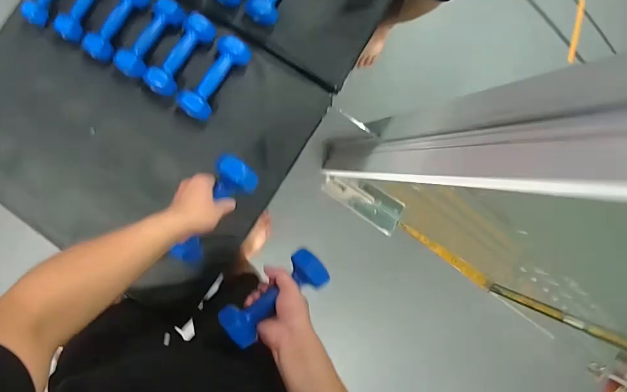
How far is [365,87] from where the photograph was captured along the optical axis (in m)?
1.454

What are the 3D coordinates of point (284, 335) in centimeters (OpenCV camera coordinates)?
(-3.3, 18.7, 50.8)

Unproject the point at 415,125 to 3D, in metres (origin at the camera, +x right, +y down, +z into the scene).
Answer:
(0.239, -0.157, 0.884)

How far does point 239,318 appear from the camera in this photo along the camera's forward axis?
0.558 metres

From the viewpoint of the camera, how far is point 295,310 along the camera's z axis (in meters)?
0.527

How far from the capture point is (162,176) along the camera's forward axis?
76.0 centimetres

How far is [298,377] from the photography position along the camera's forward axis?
1.564 ft

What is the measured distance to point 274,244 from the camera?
1.795 meters

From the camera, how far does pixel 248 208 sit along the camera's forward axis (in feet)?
2.676

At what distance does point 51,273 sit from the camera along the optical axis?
0.316 metres

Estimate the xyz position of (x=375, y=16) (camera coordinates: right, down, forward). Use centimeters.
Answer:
(16.0, -41.4, 85.9)

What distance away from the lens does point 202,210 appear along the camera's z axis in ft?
1.683
